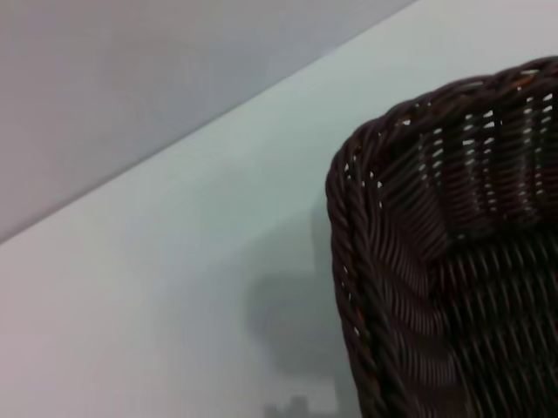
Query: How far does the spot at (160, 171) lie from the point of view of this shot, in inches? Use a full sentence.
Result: The picture puts the spot at (160, 171) at a depth of 15.0 inches.
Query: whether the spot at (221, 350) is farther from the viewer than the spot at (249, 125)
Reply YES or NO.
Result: NO
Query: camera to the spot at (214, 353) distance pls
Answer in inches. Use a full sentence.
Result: The camera is separated from the spot at (214, 353) by 12.5 inches.
